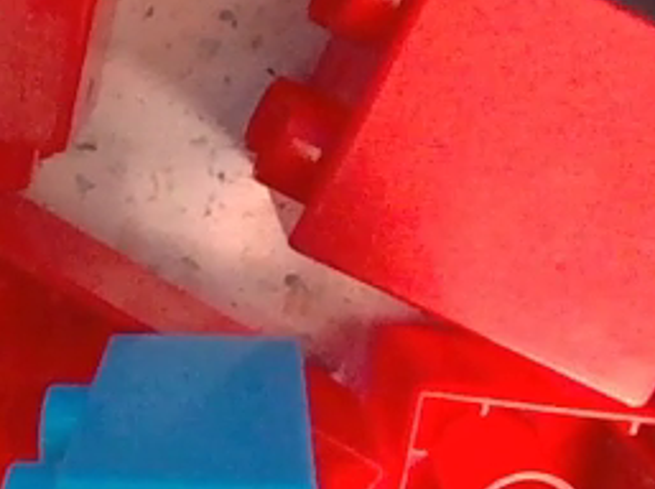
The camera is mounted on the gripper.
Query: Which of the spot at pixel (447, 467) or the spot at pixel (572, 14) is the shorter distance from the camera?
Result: The spot at pixel (572, 14).
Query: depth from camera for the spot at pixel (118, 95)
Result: Approximately 116 mm.
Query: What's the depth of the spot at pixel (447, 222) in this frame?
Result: Approximately 93 mm.
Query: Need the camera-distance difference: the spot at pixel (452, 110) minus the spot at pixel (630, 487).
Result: Approximately -23 mm.
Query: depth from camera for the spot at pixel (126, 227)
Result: Approximately 121 mm.
